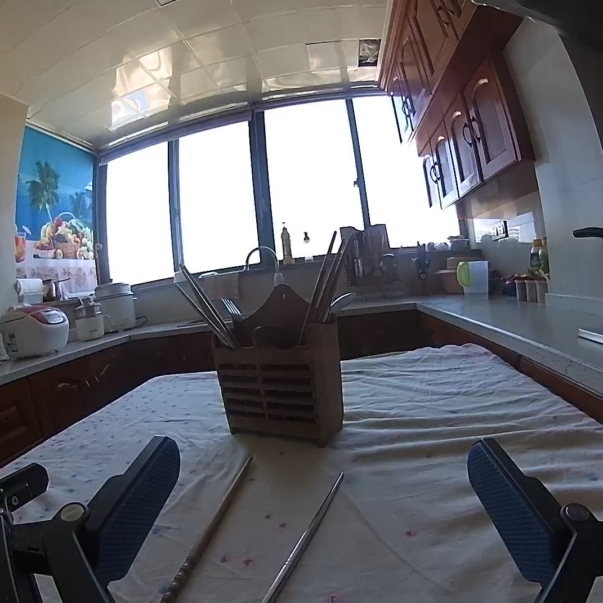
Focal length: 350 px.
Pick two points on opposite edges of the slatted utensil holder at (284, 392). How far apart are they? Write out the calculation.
True size ≈ 15.3 cm
Edges: (216, 372), (339, 362)
Size in the image = √((339 - 216)² + (372 - 362)²) = 123 px
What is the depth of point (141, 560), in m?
0.190
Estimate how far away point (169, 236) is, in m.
2.194
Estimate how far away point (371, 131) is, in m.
2.024
